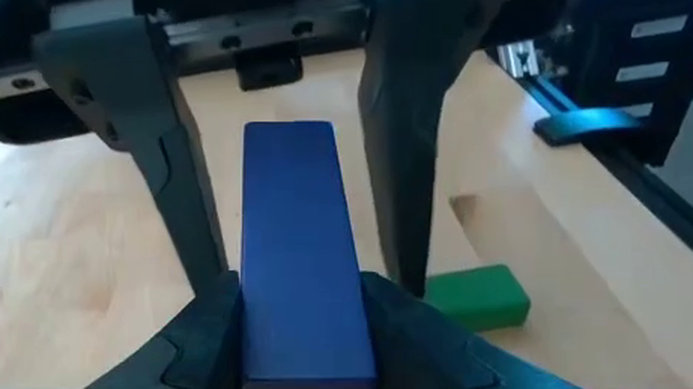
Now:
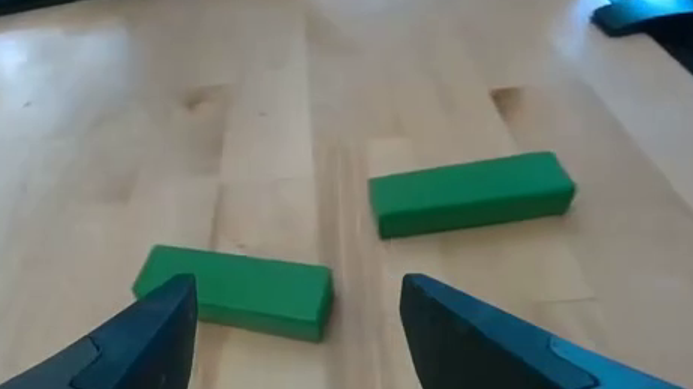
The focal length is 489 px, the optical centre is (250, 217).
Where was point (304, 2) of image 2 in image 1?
[275, 104]
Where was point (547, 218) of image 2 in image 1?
[506, 329]
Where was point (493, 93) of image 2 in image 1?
[452, 201]
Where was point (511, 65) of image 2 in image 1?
[466, 172]
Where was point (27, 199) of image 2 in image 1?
[5, 305]
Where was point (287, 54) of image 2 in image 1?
hidden
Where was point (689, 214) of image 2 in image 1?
[632, 324]
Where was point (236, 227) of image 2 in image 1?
hidden
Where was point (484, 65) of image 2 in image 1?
[442, 171]
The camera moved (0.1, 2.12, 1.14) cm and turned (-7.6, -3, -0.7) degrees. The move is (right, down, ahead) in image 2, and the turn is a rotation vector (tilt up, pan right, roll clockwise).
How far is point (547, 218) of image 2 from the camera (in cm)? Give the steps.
Match in image 1: (506, 329)
Lens distortion: small
Corrected for the turn = (506, 329) rotated by (7.6, 3, 0.7) degrees = (532, 268)
Disparity in y = 268 - 218 = 50 px
Pixels from centre = 268 - 217 = 51 px
Depth = (focal length × move down - pixels from centre × move ahead) / disparity = (489 × 2.12 - 51 × 1.14) / 50 = (1036.68 - 58.14) / 50 = 978.54 / 50 = 19.6 cm
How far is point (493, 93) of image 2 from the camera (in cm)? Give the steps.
Match in image 1: (452, 201)
Lens distortion: small
Corrected for the turn = (452, 201) rotated by (7.6, 3, 0.7) degrees = (486, 137)
Disparity in y = 137 - 93 = 44 px
Pixels from centre = 137 - 217 = -80 px
Depth = (focal length × move down - pixels from centre × move ahead) / disparity = (489 × 2.12 - (-80) × 1.14) / 44 = (1036.68 - (-91.2)) / 44 = 1127.88 / 44 = 25.6 cm
